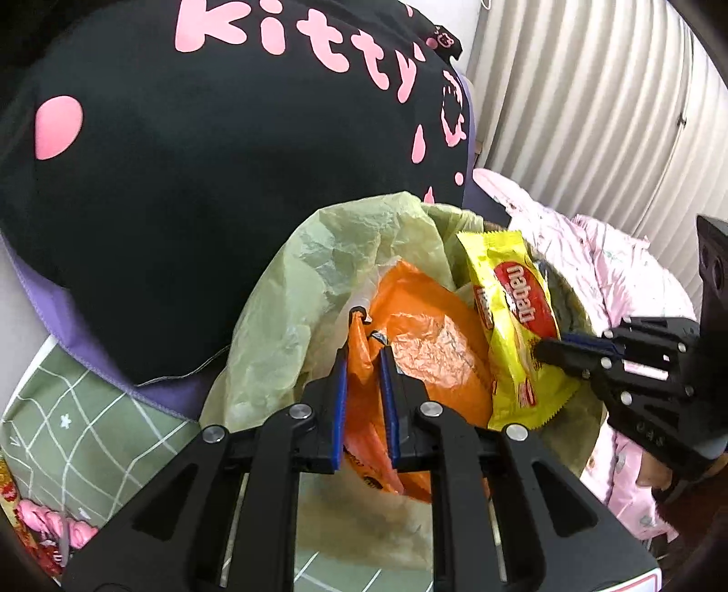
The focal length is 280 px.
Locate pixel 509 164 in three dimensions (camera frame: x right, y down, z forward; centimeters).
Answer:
(98.3, -83.9, 151.5)

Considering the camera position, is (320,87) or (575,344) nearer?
(575,344)

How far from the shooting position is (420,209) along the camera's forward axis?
174mm

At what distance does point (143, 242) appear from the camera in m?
0.113

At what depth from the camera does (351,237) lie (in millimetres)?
163

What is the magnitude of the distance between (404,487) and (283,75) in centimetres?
24.9

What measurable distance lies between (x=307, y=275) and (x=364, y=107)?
0.172 metres

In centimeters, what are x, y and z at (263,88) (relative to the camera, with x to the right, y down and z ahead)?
(-6.2, -12.9, 13.5)

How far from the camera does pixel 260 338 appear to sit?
4.94 inches

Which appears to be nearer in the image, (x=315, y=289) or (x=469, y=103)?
(x=315, y=289)

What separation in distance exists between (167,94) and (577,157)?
2008mm

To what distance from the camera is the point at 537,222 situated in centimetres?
102.9

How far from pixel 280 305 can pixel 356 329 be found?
41 millimetres

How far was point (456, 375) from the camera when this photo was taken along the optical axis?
13.8cm

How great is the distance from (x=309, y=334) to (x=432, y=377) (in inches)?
2.53

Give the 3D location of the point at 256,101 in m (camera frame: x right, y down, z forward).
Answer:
(-0.064, -0.117, 0.134)

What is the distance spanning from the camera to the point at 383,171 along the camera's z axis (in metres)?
0.277

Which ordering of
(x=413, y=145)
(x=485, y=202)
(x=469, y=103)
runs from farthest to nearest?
(x=485, y=202)
(x=469, y=103)
(x=413, y=145)

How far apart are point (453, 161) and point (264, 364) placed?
67.1 cm

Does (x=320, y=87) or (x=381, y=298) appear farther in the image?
(x=320, y=87)

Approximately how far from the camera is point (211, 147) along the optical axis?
0.122 metres

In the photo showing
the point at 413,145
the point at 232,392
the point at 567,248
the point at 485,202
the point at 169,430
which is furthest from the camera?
the point at 567,248

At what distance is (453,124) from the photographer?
0.567m
